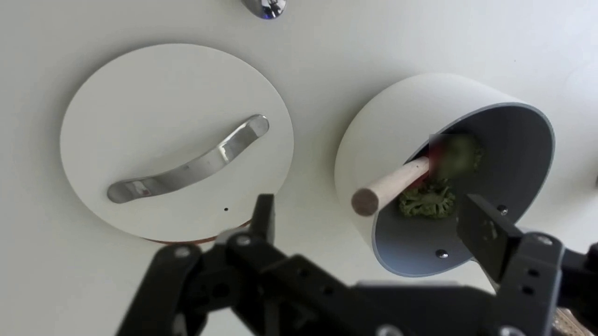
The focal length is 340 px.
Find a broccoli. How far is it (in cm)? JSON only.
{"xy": [426, 201], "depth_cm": 42.9}
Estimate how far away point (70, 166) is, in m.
0.297
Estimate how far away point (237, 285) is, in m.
0.115
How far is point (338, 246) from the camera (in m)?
0.486
